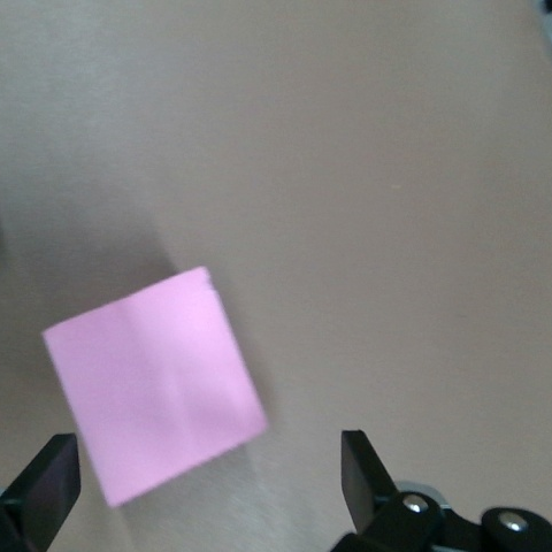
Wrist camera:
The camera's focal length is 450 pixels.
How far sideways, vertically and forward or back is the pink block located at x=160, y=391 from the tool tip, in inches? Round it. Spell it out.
Left one inch, up one inch, back zero inches
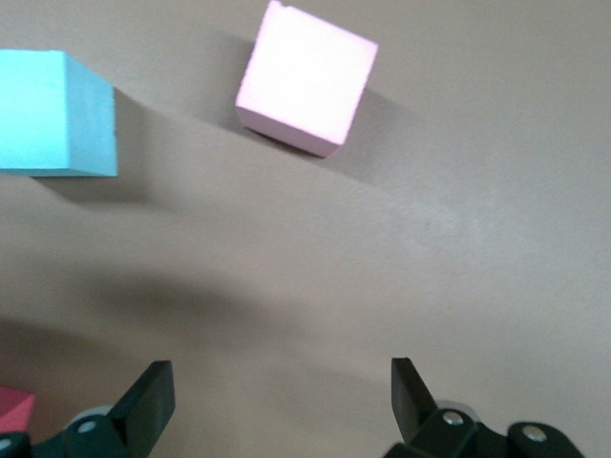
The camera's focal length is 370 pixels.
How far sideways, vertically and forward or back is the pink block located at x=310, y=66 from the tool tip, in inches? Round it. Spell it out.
Right one inch, up six inches, forward two inches
